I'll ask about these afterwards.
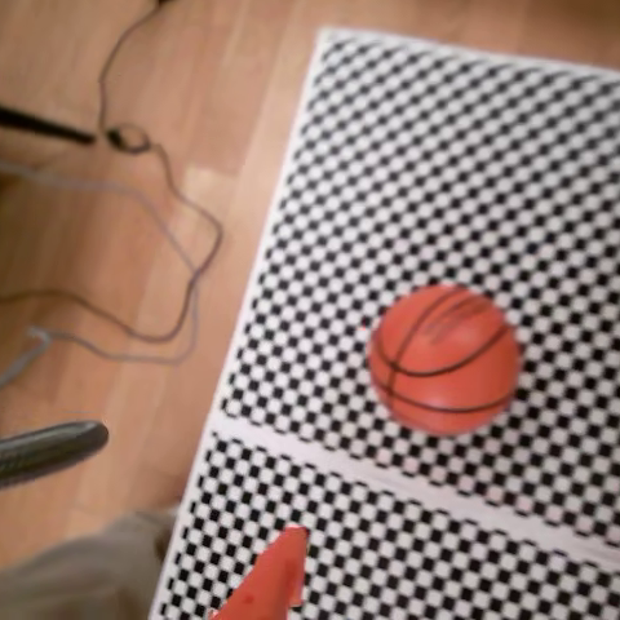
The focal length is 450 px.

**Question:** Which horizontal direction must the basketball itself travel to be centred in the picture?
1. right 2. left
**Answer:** 2

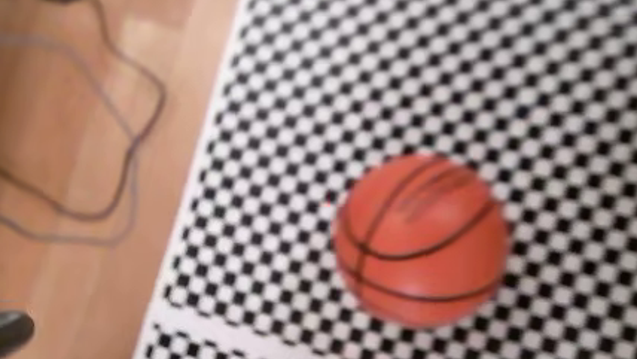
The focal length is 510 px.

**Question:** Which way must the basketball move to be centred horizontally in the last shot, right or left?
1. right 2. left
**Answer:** 2

